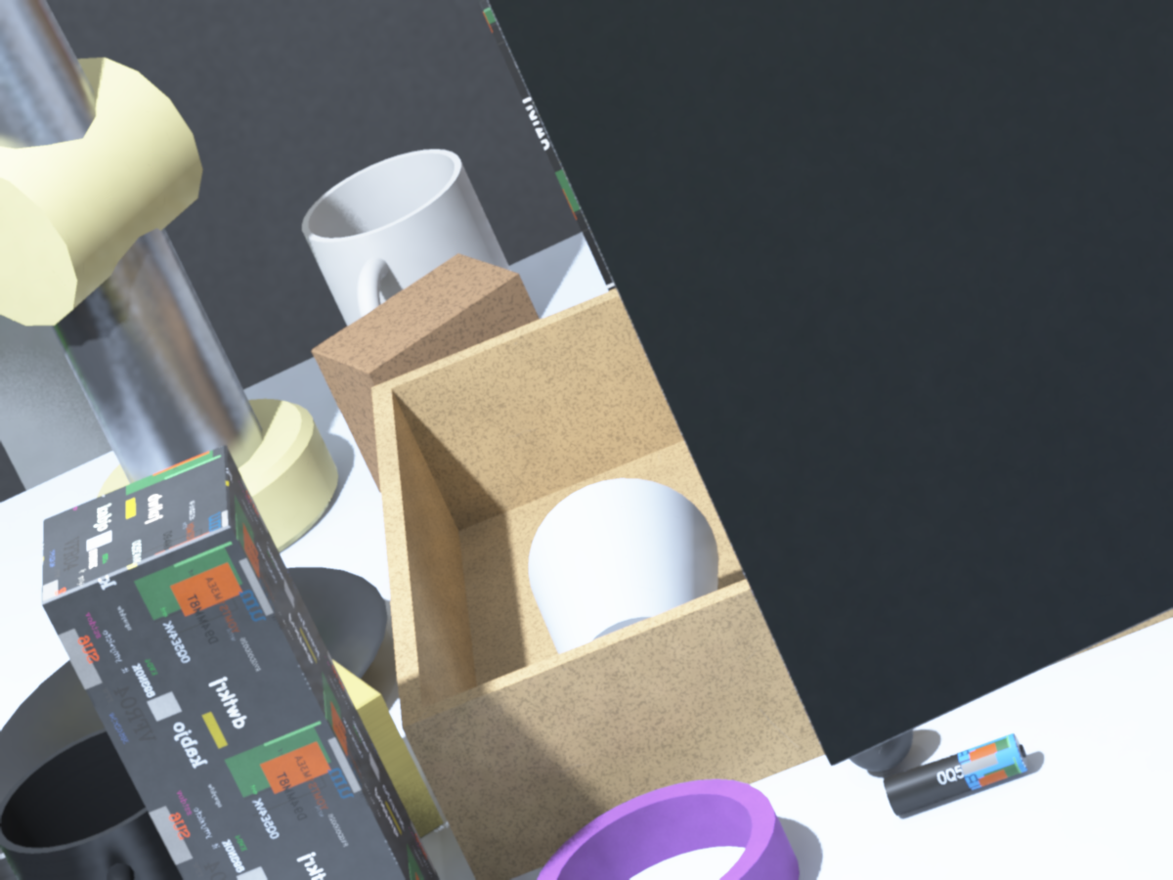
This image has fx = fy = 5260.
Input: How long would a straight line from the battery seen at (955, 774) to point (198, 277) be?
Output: 263 cm
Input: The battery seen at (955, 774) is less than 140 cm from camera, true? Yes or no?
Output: no
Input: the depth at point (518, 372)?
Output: 218 cm
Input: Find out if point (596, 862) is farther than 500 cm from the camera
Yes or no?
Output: no
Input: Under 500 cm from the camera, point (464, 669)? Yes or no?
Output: yes
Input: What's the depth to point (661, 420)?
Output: 219 cm
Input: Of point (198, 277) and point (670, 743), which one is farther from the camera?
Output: point (198, 277)
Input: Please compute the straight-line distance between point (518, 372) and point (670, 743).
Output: 29 cm
